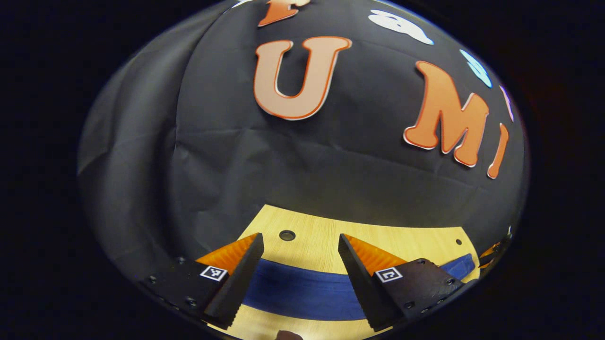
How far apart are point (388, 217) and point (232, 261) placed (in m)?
0.623

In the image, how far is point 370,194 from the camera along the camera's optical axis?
482 mm

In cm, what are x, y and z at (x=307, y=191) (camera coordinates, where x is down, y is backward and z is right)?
(7.7, -54.3, 1.8)

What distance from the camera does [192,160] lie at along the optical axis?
0.513 meters

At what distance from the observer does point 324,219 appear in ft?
1.969

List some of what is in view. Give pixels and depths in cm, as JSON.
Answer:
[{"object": "table", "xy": [322, 236], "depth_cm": 50.9}, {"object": "blue jeans", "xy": [302, 287], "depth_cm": 29.0}]

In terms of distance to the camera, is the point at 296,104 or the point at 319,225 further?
the point at 319,225

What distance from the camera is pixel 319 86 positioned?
0.333 meters

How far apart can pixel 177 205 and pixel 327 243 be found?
694 millimetres

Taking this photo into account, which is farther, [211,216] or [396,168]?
[211,216]

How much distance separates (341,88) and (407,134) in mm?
229

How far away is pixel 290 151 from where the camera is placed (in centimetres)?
47.5

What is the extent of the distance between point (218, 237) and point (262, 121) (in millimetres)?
698

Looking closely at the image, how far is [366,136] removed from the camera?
382 millimetres

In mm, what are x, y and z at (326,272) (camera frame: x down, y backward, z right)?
(331, -353, 71)

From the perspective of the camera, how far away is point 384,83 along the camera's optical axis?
28.4cm

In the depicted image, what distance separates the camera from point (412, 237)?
1.628ft

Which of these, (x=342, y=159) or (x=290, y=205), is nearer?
(x=342, y=159)
